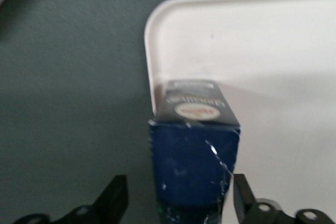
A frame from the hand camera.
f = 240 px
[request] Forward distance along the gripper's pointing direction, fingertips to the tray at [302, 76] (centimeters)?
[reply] ~5.2 cm
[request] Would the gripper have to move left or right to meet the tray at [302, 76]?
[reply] right
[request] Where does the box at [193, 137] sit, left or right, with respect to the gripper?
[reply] right
